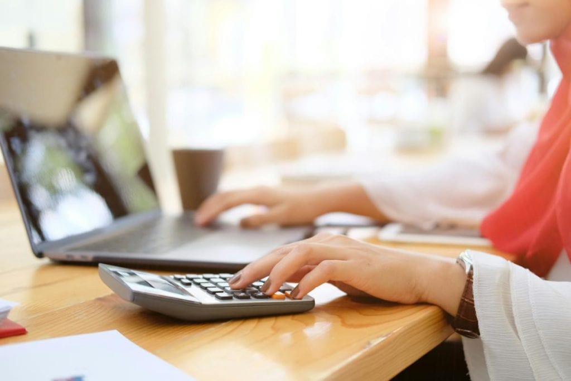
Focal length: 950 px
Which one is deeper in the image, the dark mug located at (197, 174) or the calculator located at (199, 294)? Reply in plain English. Ranking the calculator located at (199, 294) and the dark mug located at (197, 174) by depth, the farther comes out as the dark mug.
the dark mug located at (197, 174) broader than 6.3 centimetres yes
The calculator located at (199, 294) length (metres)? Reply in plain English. The maximum extent of the calculator located at (199, 294) is roughly 0.167 metres.
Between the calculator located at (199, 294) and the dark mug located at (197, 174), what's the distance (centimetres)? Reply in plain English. distance from the calculator located at (199, 294) to the dark mug located at (197, 174) is roughly 46.4 centimetres
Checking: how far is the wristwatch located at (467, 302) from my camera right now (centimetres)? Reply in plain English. The wristwatch located at (467, 302) lies at roughly 79.1 centimetres from the camera.
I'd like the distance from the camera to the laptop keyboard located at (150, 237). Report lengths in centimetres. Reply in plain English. The distance from the camera to the laptop keyboard located at (150, 237) is 100.1 centimetres.
